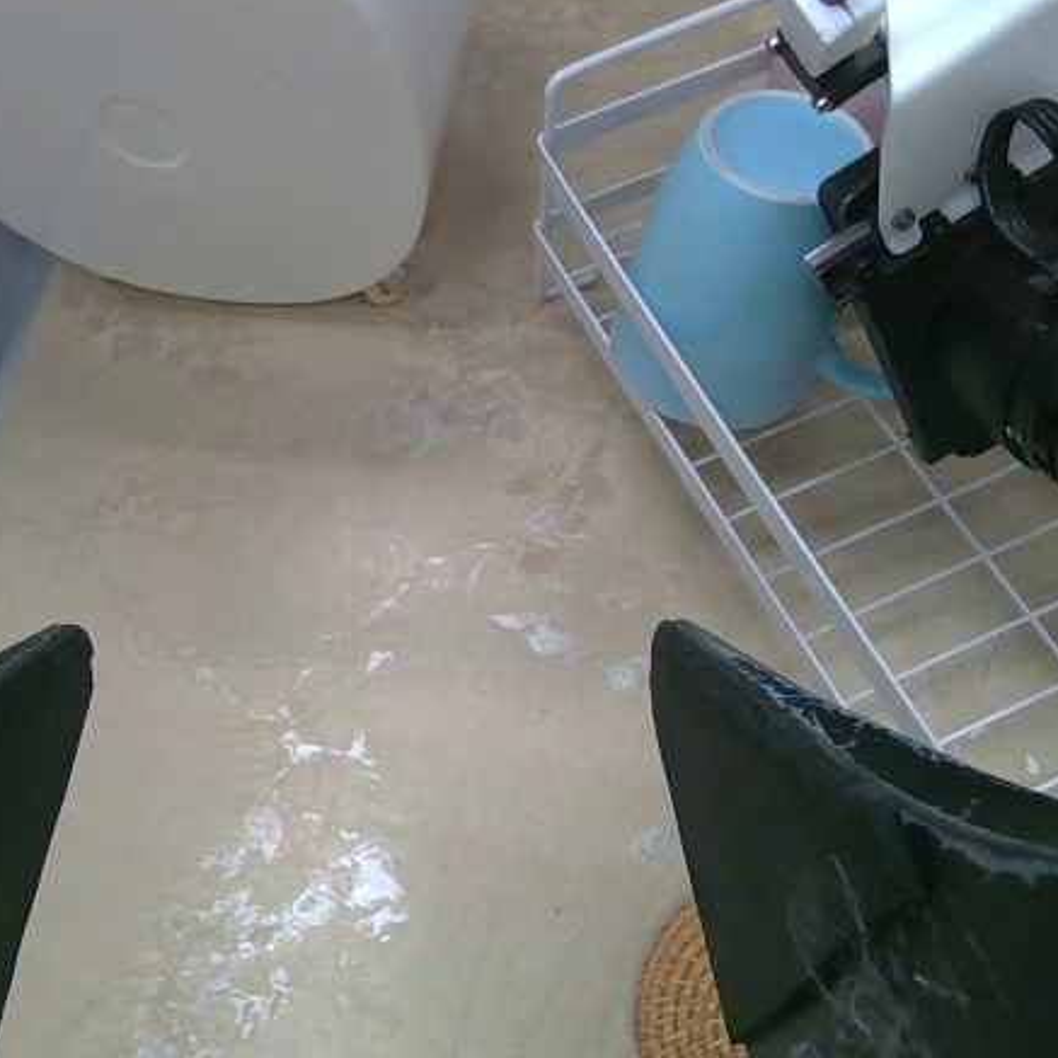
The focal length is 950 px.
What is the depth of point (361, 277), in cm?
43.3
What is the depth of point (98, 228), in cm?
43.8
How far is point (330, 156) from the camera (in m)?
0.36
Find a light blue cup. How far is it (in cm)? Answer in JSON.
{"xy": [734, 221], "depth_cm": 31.1}
